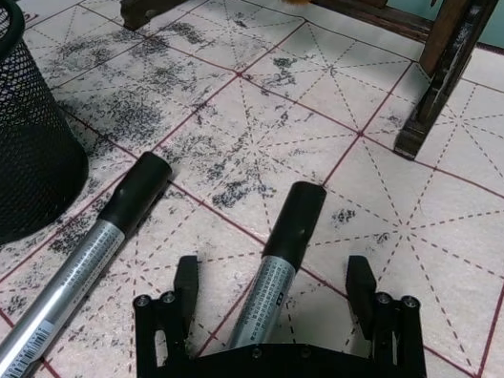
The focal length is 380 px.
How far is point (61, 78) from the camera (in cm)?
28.4
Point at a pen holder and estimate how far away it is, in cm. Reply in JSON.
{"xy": [0, 120], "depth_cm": 15.8}
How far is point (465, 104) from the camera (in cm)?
26.4
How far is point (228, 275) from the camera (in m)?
0.18
